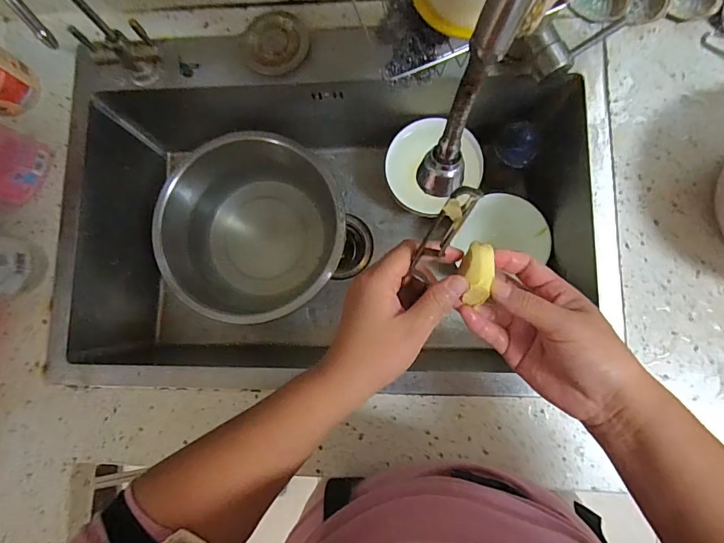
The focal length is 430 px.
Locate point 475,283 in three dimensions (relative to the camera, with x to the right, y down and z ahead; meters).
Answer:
(0.079, 0.008, 0.301)

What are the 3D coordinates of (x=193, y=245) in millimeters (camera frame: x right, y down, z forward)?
(-267, -41, 667)

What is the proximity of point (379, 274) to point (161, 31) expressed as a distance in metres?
0.489

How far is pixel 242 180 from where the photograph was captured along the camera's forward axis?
27.57 inches

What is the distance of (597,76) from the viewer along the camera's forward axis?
51.1 cm

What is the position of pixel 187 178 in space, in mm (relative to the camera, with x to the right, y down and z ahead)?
(-264, -141, 634)

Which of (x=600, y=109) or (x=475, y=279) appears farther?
(x=600, y=109)

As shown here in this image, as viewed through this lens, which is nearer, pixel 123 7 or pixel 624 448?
pixel 624 448

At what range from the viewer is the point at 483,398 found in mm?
484

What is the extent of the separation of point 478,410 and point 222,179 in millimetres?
504

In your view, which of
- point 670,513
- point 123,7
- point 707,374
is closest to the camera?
point 670,513

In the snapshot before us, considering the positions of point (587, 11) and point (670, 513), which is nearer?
point (670, 513)

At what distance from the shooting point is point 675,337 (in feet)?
1.568

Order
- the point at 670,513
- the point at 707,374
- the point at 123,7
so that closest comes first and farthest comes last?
the point at 670,513
the point at 707,374
the point at 123,7

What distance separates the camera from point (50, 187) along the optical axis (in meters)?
0.538

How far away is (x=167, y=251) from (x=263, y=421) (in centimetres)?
41.6

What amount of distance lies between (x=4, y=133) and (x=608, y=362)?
639mm

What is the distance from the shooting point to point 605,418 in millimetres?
287

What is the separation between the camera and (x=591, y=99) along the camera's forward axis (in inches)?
20.03

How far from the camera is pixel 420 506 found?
0.328 metres

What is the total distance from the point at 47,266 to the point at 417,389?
48.5 cm

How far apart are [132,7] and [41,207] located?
0.285m

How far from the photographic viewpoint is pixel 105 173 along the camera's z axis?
0.573 m
